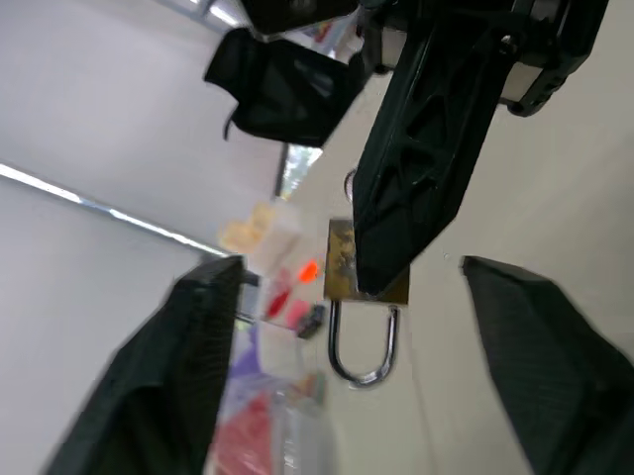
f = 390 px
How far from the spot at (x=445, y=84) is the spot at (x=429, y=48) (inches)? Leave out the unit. 0.4
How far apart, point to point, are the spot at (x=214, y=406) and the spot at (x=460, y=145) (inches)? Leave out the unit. 3.2
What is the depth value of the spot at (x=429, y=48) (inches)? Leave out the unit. 3.8
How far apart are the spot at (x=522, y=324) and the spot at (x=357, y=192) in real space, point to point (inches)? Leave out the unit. 2.0
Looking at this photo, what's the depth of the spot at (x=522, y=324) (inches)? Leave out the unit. 2.9
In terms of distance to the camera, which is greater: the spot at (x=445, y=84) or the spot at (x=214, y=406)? spot at (x=445, y=84)
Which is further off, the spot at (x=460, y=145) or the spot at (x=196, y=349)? spot at (x=460, y=145)
